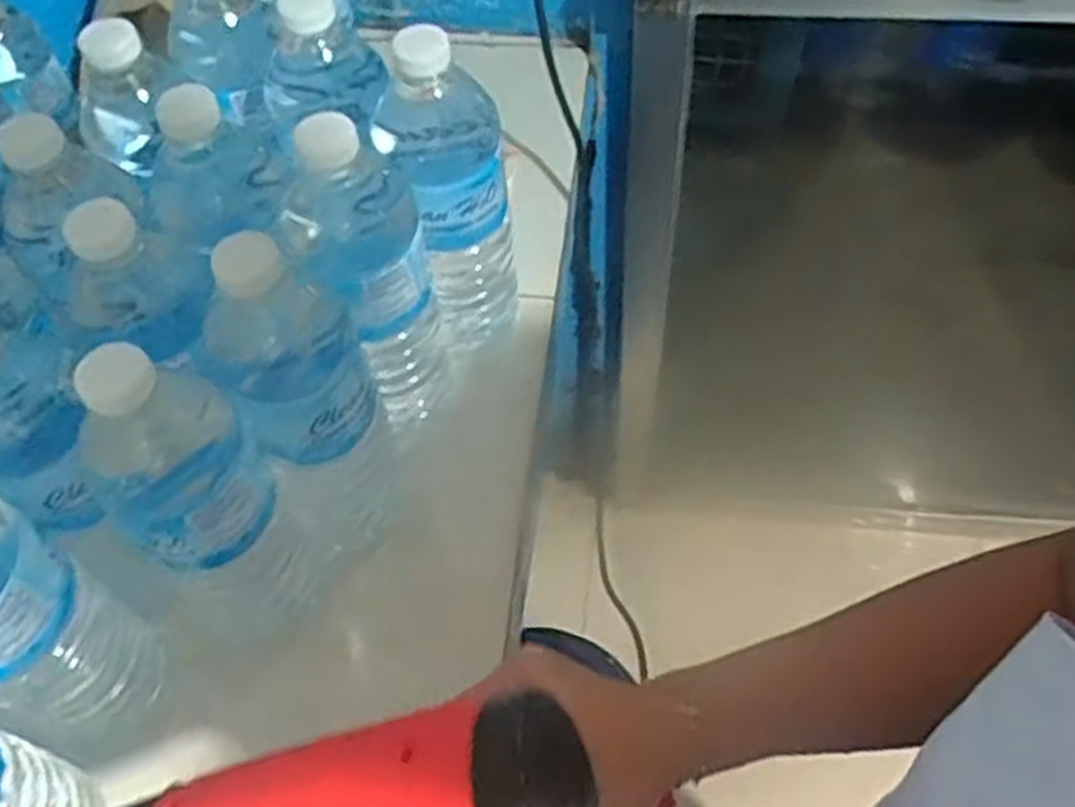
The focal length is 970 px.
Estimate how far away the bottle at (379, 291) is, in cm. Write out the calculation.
Opposite edges: (293, 128), (447, 394)
Actual size ≈ 18.4 cm
Size in the image = sqrt((447 - 293)^2 + (394 - 128)^2) = 307 px
Distance from the camera = focal length * actual size / size in the image = 970 * 18.4 / 307 = 58.1 cm
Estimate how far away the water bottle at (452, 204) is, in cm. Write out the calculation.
Opposite edges: (396, 31), (510, 322)
Actual size ≈ 19.7 cm
Size in the image = sqrt((510 - 396)^2 + (322 - 31)^2) = 313 px
Distance from the camera = focal length * actual size / size in the image = 970 * 19.7 / 313 = 61.1 cm
